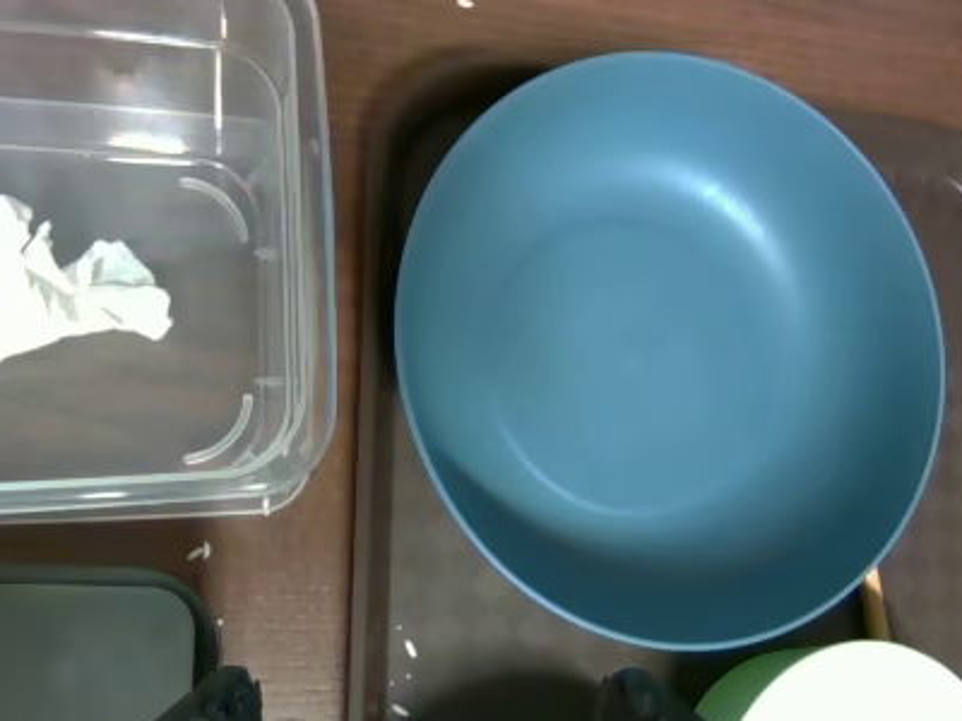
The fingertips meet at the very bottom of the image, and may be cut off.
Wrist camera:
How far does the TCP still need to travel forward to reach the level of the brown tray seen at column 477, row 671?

147 mm

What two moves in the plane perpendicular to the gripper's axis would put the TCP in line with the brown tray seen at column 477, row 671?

Right 19 mm; down 131 mm

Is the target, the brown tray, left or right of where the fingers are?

Right

